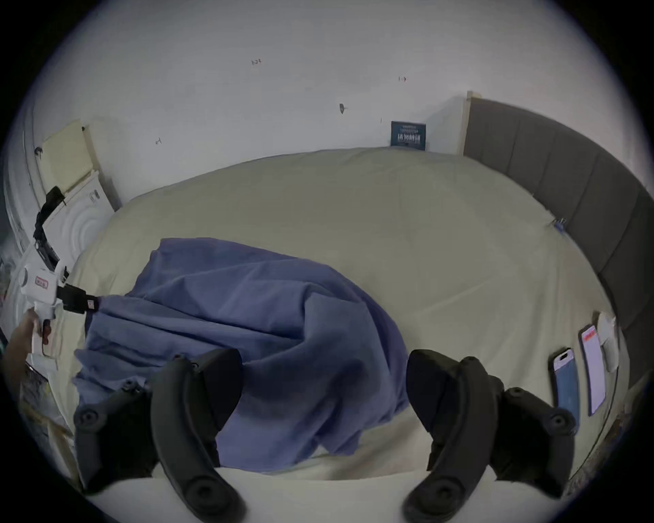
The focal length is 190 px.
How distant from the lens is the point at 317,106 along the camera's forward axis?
64.7 cm

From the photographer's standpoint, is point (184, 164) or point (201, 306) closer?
point (201, 306)

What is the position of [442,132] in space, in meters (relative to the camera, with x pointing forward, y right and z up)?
(0.691, 0.559, 0.627)

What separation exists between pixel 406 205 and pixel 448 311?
0.226m

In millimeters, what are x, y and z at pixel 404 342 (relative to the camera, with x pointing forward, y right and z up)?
(177, 79, -82)

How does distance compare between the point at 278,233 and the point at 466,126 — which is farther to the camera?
the point at 466,126

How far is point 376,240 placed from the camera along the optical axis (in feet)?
0.932

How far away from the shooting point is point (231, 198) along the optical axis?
18.08 inches

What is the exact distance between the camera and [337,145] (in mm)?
776

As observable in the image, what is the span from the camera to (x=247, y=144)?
74.3 cm

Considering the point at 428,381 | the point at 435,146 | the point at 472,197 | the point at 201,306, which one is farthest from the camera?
the point at 435,146

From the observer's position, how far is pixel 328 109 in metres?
0.659

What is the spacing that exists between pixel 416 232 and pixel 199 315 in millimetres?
341

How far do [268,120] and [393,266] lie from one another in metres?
0.834

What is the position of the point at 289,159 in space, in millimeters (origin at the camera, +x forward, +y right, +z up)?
(677, -146, 399)

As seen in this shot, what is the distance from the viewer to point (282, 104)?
0.631 meters

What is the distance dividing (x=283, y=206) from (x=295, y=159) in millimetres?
390

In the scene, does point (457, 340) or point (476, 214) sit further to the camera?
point (476, 214)

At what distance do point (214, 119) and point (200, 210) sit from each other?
1.911 ft

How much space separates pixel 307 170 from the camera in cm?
53.9

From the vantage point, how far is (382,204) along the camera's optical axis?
35.5cm

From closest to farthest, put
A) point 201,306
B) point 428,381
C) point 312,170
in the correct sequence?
1. point 428,381
2. point 201,306
3. point 312,170

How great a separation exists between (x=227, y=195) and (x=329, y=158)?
0.363 m
